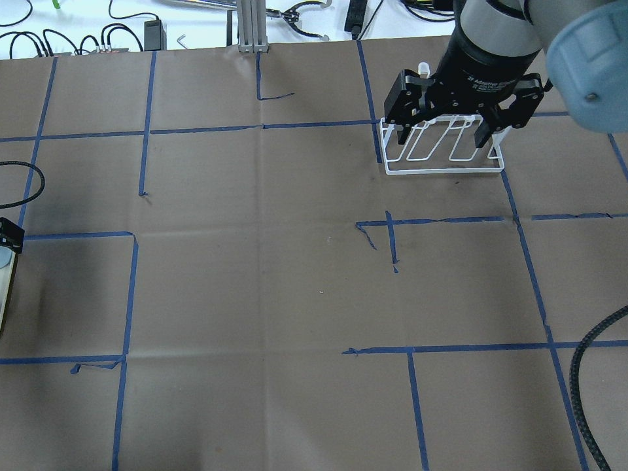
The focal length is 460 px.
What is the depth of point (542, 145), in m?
0.923
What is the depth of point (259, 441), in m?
0.727
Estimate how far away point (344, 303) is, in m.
0.819
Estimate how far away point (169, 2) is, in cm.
126.2
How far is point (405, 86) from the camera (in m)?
0.469
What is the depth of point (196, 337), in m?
0.803
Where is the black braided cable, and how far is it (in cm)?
(594, 335), 33.6 cm
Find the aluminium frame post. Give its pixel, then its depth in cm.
(252, 36), 102.9 cm
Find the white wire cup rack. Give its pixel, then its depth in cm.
(443, 145), 93.5 cm
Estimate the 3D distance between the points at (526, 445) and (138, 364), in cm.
63.9
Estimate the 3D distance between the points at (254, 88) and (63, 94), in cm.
43.9
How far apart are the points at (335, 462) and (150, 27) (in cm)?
111.3
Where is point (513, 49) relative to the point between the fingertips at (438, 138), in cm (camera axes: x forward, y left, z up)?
-18.3, 1.3, 3.4
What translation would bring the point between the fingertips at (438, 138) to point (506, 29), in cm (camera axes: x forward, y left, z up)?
-19.8, 2.7, 4.4
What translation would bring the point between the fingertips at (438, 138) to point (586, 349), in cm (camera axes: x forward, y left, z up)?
-22.8, -1.3, -20.1
